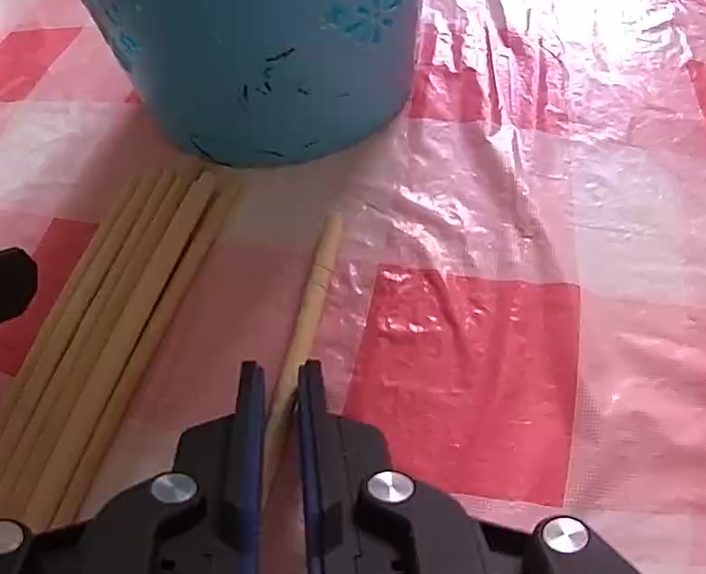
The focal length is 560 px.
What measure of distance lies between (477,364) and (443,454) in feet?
0.077

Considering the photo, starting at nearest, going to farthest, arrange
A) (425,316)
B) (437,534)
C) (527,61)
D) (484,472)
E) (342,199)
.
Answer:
(437,534) < (484,472) < (425,316) < (342,199) < (527,61)

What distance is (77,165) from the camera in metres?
0.179

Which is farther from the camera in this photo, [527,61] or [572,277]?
[527,61]

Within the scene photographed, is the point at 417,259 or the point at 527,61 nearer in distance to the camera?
the point at 417,259

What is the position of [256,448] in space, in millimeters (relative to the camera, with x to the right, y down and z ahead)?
(-16, 29, 94)

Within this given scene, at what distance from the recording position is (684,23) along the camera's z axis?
0.193 meters

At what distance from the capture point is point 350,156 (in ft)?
0.556

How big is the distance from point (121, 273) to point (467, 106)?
0.400ft

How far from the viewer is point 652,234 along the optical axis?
0.145 m

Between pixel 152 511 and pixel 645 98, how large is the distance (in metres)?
0.194

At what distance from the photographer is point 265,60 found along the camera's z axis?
0.131m

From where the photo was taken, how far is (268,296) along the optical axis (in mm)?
146

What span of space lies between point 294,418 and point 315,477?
0.130ft

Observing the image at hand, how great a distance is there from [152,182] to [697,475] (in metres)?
0.178

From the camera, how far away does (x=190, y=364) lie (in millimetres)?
137

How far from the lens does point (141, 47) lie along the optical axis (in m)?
0.130

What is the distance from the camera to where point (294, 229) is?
0.514ft

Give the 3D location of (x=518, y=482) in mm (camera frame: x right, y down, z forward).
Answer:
(38, 44, 115)

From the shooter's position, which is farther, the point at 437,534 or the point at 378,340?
the point at 378,340

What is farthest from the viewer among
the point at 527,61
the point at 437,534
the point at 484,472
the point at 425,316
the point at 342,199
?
the point at 527,61

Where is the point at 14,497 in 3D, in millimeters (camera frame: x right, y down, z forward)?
(-86, 57, 118)

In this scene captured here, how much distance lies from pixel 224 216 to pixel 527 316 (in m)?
0.090
